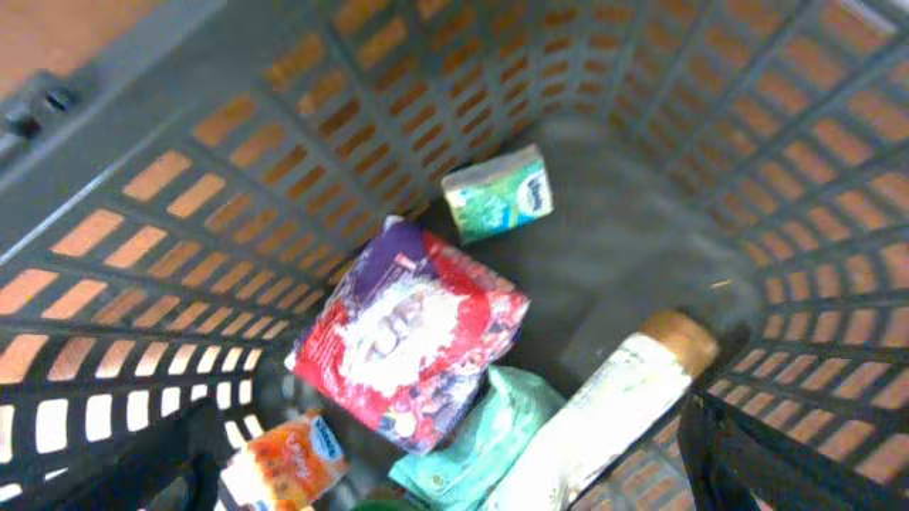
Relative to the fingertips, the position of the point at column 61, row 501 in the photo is lower.
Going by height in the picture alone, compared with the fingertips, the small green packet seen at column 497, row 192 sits higher.
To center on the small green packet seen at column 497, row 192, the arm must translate right.
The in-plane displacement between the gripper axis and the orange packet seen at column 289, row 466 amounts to 4 inches left and 7 inches down.
